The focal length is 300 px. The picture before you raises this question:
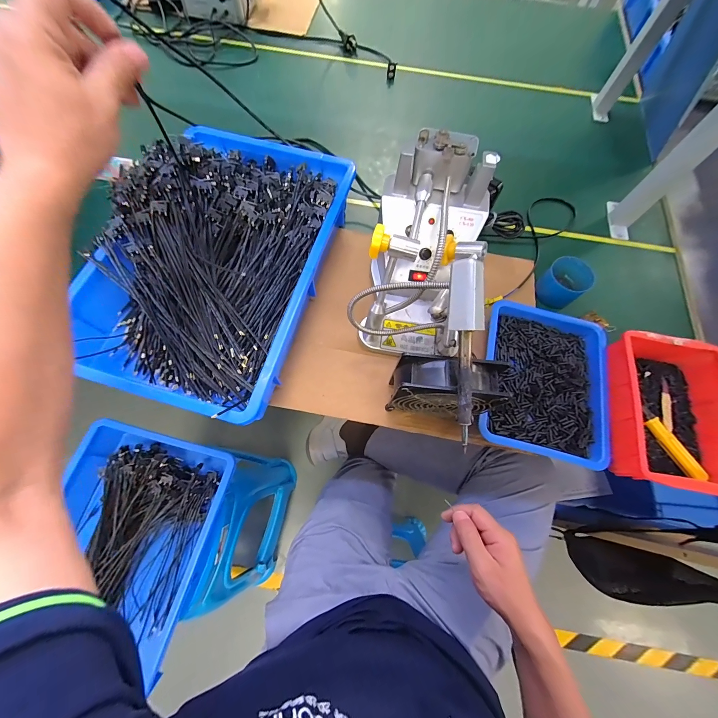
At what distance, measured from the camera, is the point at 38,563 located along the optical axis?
18.8 centimetres

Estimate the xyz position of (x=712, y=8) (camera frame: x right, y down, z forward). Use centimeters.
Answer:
(58.9, -58.4, 50.6)

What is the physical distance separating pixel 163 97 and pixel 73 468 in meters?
0.760

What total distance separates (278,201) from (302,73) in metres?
0.515

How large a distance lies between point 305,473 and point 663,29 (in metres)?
1.330

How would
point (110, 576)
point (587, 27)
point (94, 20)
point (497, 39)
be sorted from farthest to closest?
point (497, 39) > point (587, 27) > point (110, 576) > point (94, 20)

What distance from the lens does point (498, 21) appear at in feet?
3.548

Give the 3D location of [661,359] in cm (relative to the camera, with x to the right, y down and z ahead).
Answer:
(42.3, 0.0, 42.4)

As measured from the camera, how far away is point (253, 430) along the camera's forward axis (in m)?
1.124

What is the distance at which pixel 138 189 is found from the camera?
408mm

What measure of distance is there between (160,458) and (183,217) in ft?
1.451

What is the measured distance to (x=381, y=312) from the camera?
0.400 m

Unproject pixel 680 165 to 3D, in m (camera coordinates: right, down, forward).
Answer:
(0.487, -0.292, 0.460)

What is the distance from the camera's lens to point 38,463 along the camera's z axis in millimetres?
212

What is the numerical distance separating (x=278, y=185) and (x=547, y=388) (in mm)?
501

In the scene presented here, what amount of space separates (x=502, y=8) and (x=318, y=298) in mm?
1365

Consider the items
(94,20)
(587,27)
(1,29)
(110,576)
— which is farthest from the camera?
(587,27)

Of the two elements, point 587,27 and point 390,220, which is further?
point 587,27

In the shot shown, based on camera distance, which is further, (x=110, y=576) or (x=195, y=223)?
(x=110, y=576)

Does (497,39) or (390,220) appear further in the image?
(497,39)

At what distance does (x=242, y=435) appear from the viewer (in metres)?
1.110

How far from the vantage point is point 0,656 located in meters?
0.143

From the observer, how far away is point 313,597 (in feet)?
1.455
